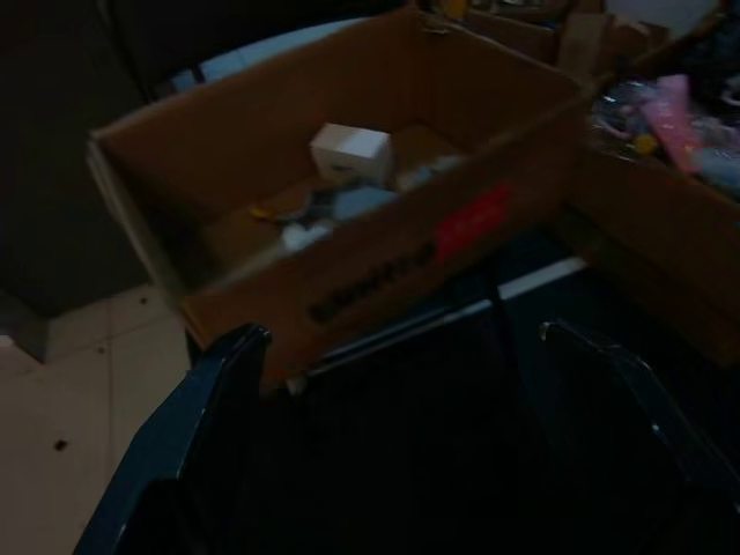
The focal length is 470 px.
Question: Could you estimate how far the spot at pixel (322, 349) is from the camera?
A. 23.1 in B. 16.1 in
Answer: B.

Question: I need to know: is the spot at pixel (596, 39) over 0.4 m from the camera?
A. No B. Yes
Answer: B.

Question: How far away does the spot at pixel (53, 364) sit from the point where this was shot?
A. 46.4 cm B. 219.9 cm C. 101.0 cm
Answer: C.

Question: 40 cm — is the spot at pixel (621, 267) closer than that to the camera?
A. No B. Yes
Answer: A.

